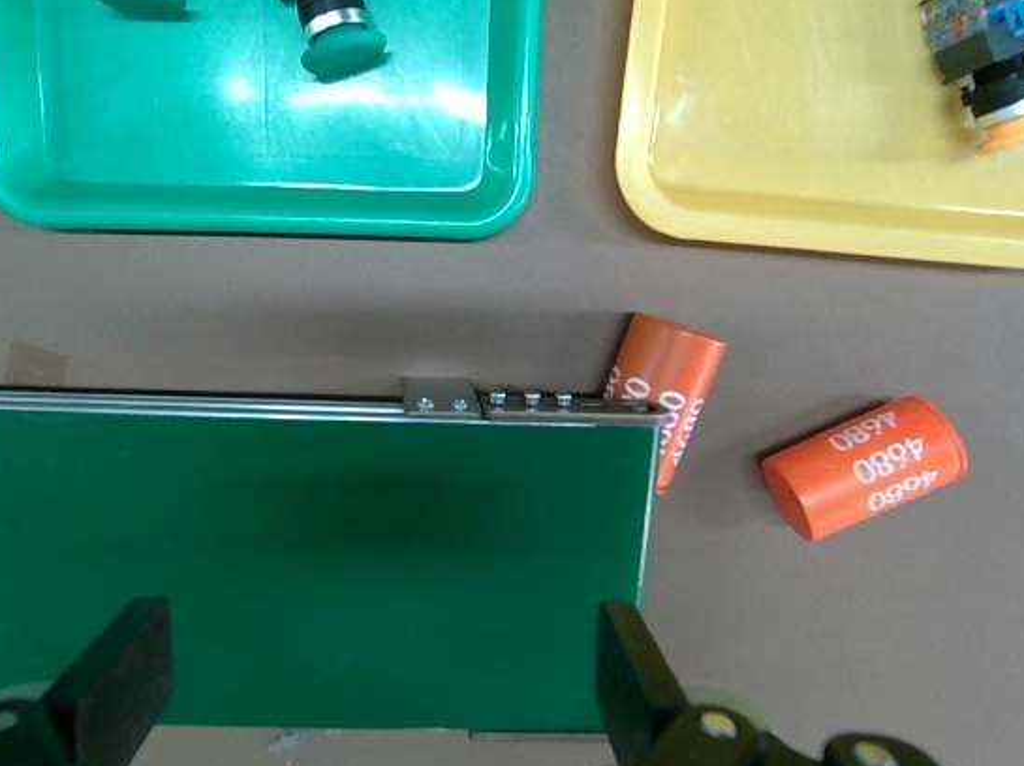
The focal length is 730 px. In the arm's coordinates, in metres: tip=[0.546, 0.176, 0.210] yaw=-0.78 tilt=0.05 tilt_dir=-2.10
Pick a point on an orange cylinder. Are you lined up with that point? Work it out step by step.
Orange cylinder: at (899, 451)
Where the gripper would land: (405, 440)
Gap right in the image ≈ 0.237 m
Gap up in the image ≈ -0.021 m
Image right, in the arm's axes = (cos(yaw), sin(yaw)) = (cos(-0.78), sin(-0.78)) = (0.711, -0.703)
Image up, in the arm's axes = (-sin(yaw), cos(yaw)) = (0.703, 0.711)
Move = gap right · image right + gap up · image up = 0.237 · (0.711, -0.703) + (-0.021) · (0.703, 0.711) = (0.154, -0.182) m
New position = tip + move = (0.546, 0.176) + (0.154, -0.182) = (0.700, -0.006) m
Length of the move = √(0.154² + (-0.182)²) = 0.238 m
Lined up (within 0.02 m)? 0.238 ≥ 0.02, so no
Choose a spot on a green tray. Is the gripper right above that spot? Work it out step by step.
Green tray: at (119, 122)
Where the gripper would land: (405, 440)
Gap right in the image ≈ -0.134 m
Gap up in the image ≈ 0.141 m
Image right, in the arm's axes = (cos(yaw), sin(yaw)) = (cos(-0.78), sin(-0.78)) = (0.711, -0.703)
Image up, in the arm's axes = (-sin(yaw), cos(yaw)) = (0.703, 0.711)
Move = gap right · image right + gap up · image up = -0.134 · (0.711, -0.703) + 0.141 · (0.703, 0.711) = (0.004, 0.194) m
New position = tip + move = (0.546, 0.176) + (0.004, 0.194) = (0.550, 0.370) m
Length of the move = √(0.004² + 0.194²) = 0.194 m
Lined up (within 0.02 m)? 0.194 ≥ 0.02, so no
